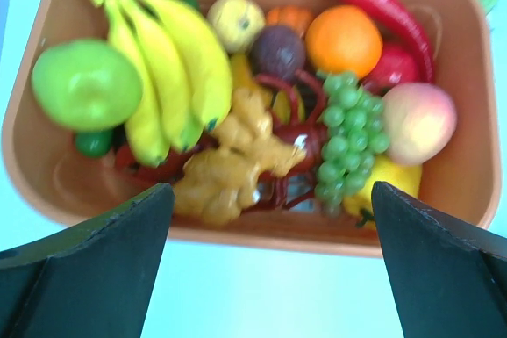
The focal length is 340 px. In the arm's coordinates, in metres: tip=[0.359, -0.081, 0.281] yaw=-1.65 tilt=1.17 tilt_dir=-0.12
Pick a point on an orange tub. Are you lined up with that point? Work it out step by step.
Orange tub: pixel (282, 238)
Where the gripper would land if lowered vertically: (251, 221)
Error right in the image ≈ 0.019 m
Error up in the image ≈ -0.021 m
Image right, in the arm's axes = (cos(yaw), sin(yaw)) = (cos(-1.65), sin(-1.65)) = (-0.079, -0.997)
Image up, in the arm's axes = (-sin(yaw), cos(yaw)) = (0.997, -0.079)
Move = error right × image right + error up × image up = 0.019 × (-0.079, -0.997) + (-0.021) × (0.997, -0.079) = (-0.022, -0.017) m
Target = tip + move = (0.359, -0.081) + (-0.022, -0.017) = (0.337, -0.098) m
Distance to move = √((-0.022)² + (-0.017)²) = 0.028 m
Lined up (within 0.02 m)? 0.028 ≥ 0.02, so no
